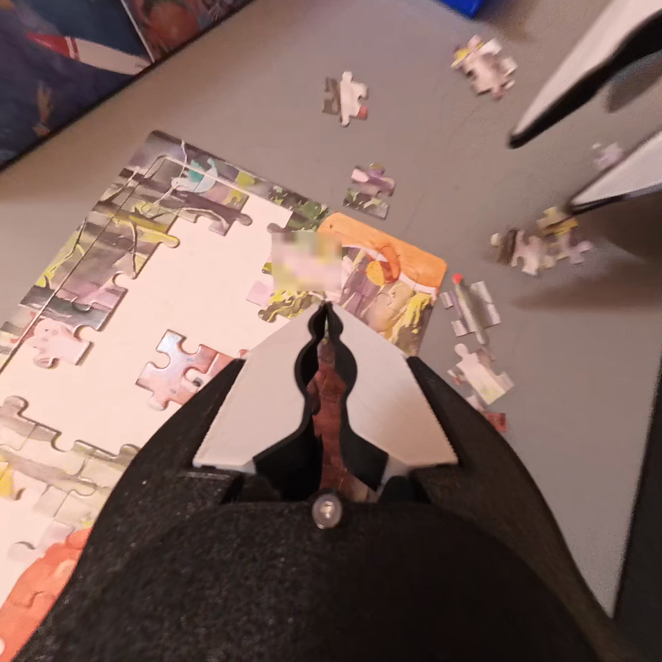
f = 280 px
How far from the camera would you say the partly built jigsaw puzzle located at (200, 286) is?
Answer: Roughly 166 mm
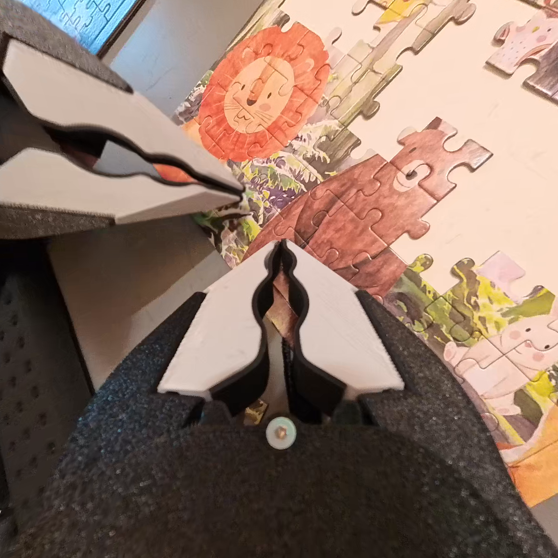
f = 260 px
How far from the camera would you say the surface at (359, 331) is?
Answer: Roughly 79 mm
